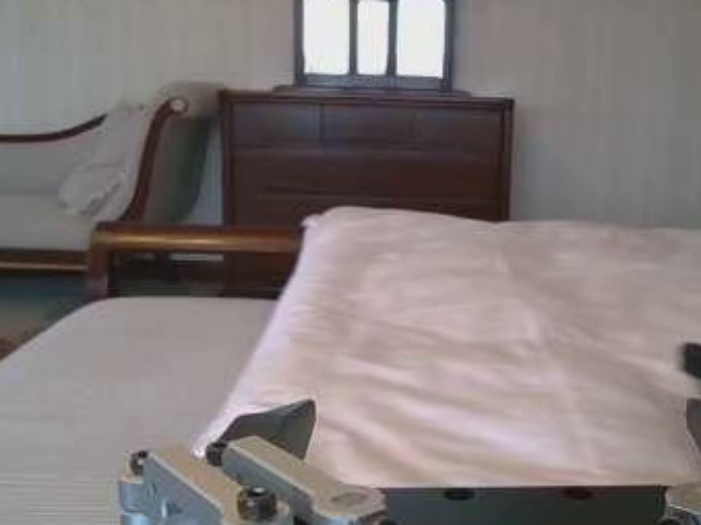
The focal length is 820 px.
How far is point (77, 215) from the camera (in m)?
3.028
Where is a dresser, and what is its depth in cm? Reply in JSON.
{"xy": [311, 151], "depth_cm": 322.0}
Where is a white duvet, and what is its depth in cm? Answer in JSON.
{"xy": [462, 352], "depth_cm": 83.8}
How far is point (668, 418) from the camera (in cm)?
68.5
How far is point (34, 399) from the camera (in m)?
1.138
